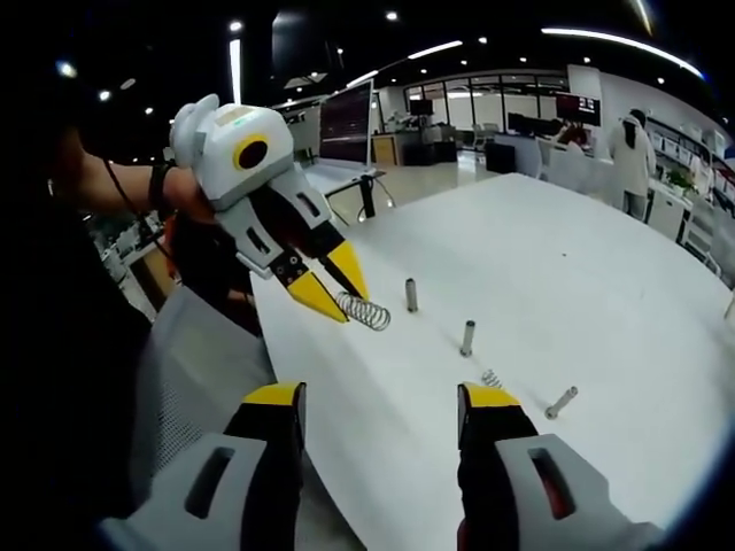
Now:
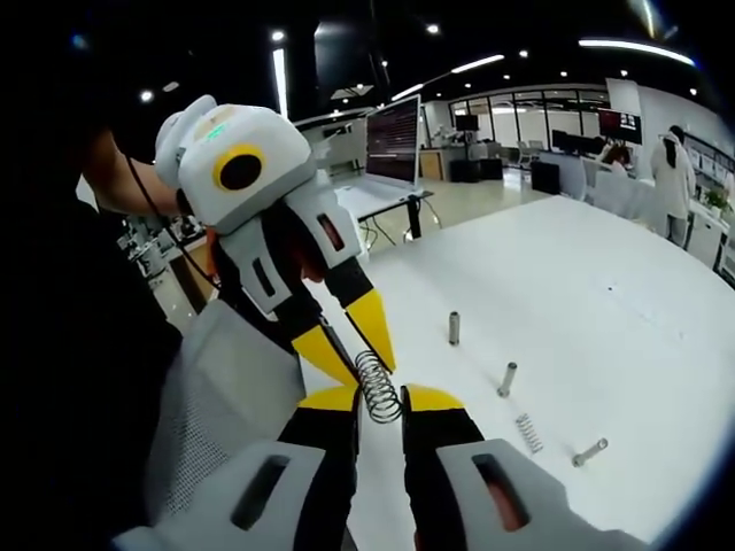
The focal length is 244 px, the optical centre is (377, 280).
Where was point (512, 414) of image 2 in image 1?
[478, 372]
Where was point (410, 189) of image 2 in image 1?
[363, 170]
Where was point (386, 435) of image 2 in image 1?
[357, 403]
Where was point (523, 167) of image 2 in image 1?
[477, 149]
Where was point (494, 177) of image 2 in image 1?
[448, 159]
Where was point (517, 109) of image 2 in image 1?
[473, 93]
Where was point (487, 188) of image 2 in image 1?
[441, 170]
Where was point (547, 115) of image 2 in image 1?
[503, 99]
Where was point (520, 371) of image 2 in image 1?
[479, 330]
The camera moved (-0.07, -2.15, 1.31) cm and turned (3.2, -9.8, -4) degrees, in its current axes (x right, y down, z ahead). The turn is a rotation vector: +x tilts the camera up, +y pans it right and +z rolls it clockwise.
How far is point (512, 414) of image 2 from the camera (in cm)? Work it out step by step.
Same point in image 1: (478, 372)
Lens distortion: too large to triangulate
Depth by eye: about 22.3 cm
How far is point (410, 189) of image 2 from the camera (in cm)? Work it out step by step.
Same point in image 1: (363, 170)
Lens distortion: too large to triangulate
Depth by eye: about 56.2 cm
